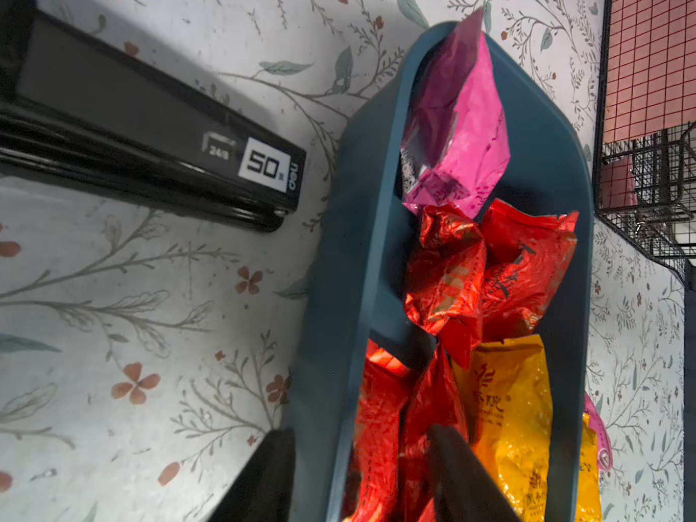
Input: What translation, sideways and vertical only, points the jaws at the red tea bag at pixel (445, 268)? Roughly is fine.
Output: 43 millimeters to the right, 5 millimeters up
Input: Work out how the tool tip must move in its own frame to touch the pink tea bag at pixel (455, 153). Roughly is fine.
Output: 36 millimeters to the right, 61 millimeters up, 65 millimeters forward
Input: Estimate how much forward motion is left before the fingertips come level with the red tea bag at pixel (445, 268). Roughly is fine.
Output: 84 millimeters
